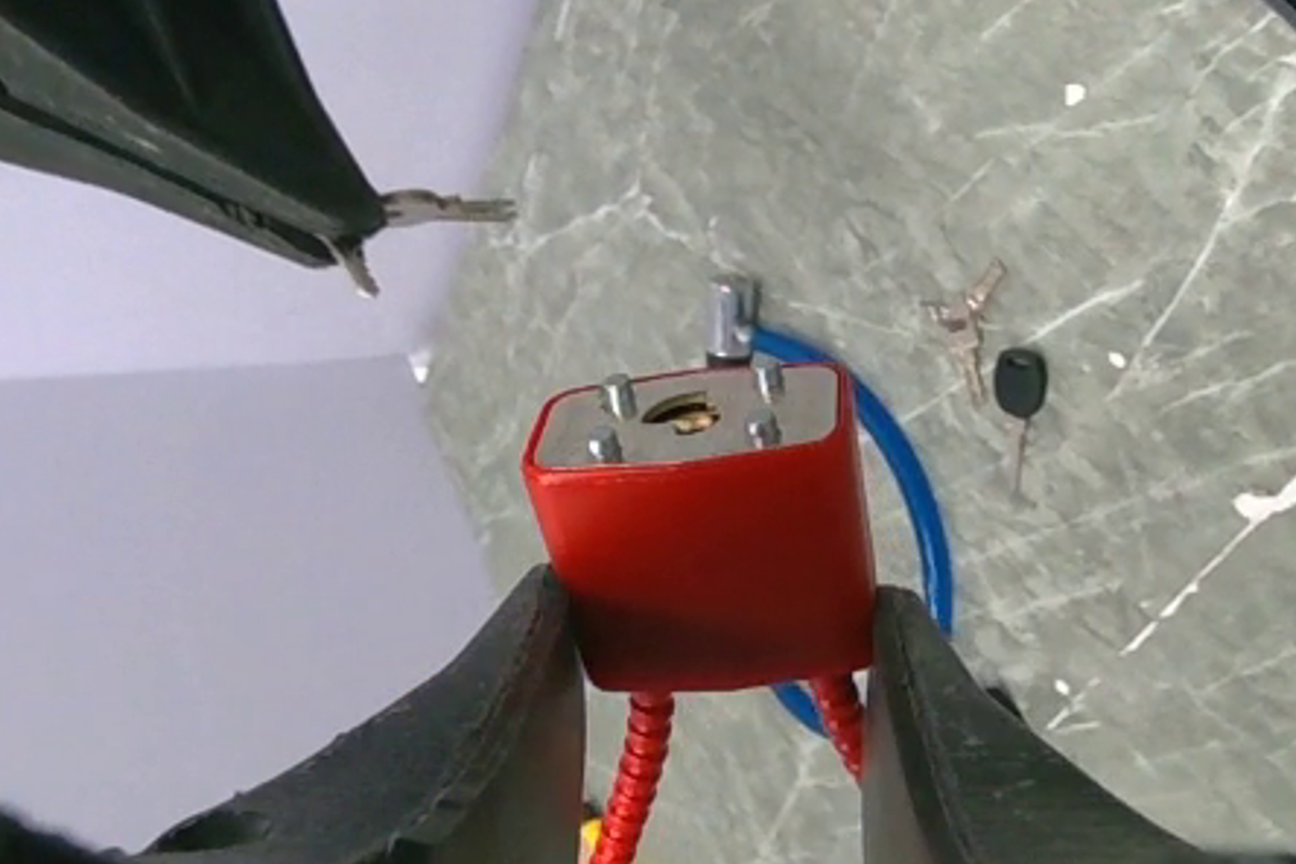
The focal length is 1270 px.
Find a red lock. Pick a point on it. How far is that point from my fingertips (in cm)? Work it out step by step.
Where the fingertips would meet: pixel (745, 612), depth ≈ 14.9 cm
Red lock: pixel (693, 468), depth ≈ 12.3 cm
Forward = object depth - fingertip depth = 12.3 - 14.9 = -2.6 cm
Right of the fingertips ≈ -0.4 cm
Down from the fingertips ≈ -1.7 cm
Total distance = √(forward² + right² + down²) = √((-2.6)² + (-0.4)² + (-1.7)²) = 3.1 cm
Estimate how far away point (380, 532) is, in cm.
100.9
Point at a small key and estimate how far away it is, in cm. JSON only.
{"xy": [1020, 383], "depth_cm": 53.4}
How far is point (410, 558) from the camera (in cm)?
100.3
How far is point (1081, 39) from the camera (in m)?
0.493
